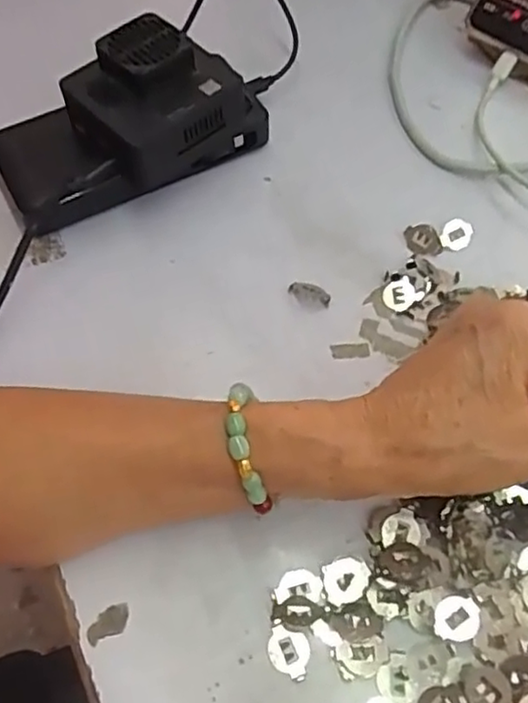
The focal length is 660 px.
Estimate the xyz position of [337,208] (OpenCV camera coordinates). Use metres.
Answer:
(0.042, -0.083, 0.386)

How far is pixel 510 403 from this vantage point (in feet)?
0.768

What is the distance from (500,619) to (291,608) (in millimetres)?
84

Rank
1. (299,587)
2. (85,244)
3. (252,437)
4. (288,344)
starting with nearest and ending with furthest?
(252,437), (299,587), (288,344), (85,244)

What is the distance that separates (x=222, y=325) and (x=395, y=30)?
267 mm

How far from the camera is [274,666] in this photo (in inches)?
10.27

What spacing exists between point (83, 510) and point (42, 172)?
0.204 m

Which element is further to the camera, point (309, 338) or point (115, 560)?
point (309, 338)

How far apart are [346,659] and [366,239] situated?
0.217 metres

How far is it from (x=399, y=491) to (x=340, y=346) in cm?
11.0

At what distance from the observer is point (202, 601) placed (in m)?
0.273

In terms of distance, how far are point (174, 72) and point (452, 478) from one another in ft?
0.811

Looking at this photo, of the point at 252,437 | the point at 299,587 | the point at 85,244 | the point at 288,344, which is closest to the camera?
the point at 252,437

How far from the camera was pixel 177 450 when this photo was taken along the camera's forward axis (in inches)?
9.77

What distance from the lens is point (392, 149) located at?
41.3 centimetres

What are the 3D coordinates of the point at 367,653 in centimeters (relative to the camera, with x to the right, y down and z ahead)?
(4.1, 12.1, 26.1)

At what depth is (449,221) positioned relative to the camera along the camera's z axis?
0.368 metres

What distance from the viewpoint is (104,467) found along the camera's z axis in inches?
9.85

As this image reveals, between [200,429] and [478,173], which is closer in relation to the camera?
[200,429]

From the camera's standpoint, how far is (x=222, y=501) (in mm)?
258

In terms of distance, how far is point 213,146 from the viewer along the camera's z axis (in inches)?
14.61

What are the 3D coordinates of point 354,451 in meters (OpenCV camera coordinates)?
(0.032, 0.037, 0.237)

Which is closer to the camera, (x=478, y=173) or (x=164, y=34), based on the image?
(x=164, y=34)
